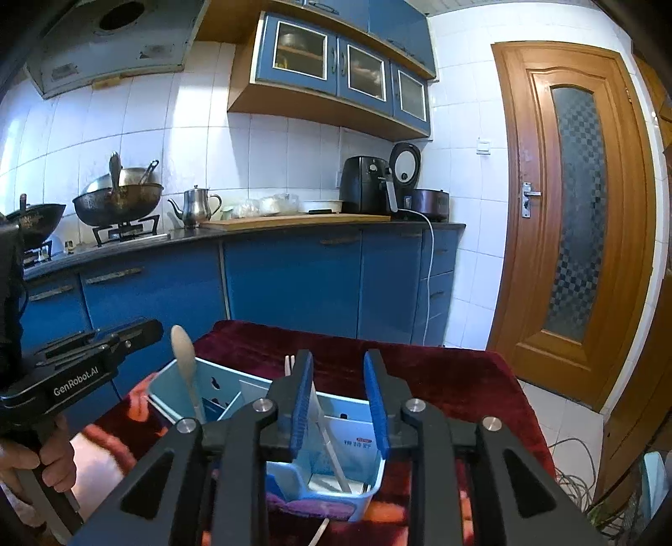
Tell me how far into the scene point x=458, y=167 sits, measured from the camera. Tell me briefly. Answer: The estimated depth of point x=458, y=167 from the camera is 1219 millimetres.
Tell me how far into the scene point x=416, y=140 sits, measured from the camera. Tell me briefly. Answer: The estimated depth of point x=416, y=140 from the camera is 1365 millimetres.
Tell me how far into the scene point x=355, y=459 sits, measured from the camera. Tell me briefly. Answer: The estimated depth of point x=355, y=459 from the camera is 191 millimetres.
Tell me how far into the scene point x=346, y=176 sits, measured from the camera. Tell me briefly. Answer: The estimated depth of point x=346, y=176 from the camera is 1126 millimetres.
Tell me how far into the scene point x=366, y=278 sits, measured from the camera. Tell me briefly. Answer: The estimated depth of point x=366, y=278 from the camera is 925 millimetres.
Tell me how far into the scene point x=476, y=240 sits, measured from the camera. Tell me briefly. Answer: The estimated depth of point x=476, y=240 from the camera is 1252 millimetres.
